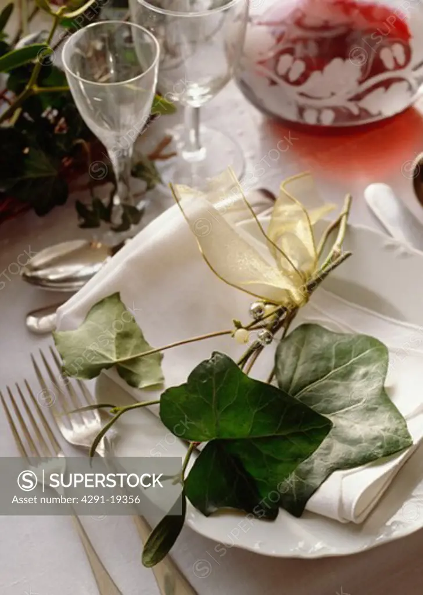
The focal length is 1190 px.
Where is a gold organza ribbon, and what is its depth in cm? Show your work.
Pixel: (250, 242)
Endpoints: (171, 187), (316, 268)
Apparent size = √((316 - 171)² + (268 - 187)²) = 166 px
Physical size ≈ 10.1 cm
Depth = focal length × physical size / apparent size = 1190 × 10.1 / 166 = 72.4 cm
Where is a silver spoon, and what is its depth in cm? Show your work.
Pixel: (67, 265)
Endpoints: (23, 278), (123, 244)
Apparent size = √((123 - 23)² + (278 - 244)²) = 106 px
Physical size ≈ 7.2 cm
Depth = focal length × physical size / apparent size = 1190 × 7.2 / 106 = 80.8 cm
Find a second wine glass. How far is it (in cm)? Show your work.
Pixel: (114, 92)
Endpoints: (108, 21), (123, 222)
Apparent size = √((123 - 108)² + (222 - 21)²) = 202 px
Physical size ≈ 13.7 cm
Depth = focal length × physical size / apparent size = 1190 × 13.7 / 202 = 80.7 cm
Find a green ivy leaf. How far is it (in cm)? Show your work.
Pixel: (342, 401)
Endpoints: (334, 333), (342, 469)
Apparent size = √((342 - 334)² + (469 - 333)²) = 136 px
Physical size ≈ 7.5 cm
Depth = focal length × physical size / apparent size = 1190 × 7.5 / 136 = 65.6 cm
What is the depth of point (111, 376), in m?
0.685
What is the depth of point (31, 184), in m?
0.838
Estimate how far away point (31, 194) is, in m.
0.839
